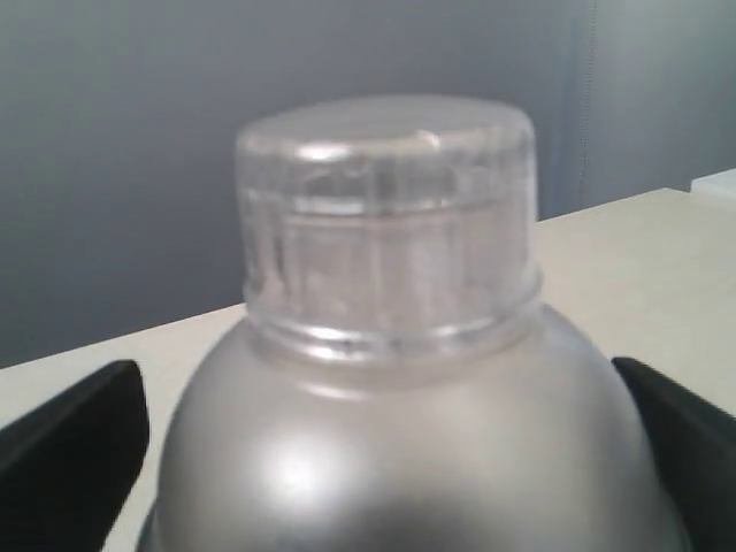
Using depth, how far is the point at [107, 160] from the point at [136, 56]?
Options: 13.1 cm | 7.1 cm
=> 13.1 cm
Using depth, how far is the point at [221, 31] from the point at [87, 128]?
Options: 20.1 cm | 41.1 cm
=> 20.1 cm
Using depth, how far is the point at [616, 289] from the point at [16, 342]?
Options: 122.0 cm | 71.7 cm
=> 71.7 cm
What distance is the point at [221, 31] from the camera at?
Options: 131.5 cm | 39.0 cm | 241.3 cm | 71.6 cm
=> 71.6 cm
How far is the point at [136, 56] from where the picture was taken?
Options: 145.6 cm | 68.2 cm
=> 68.2 cm
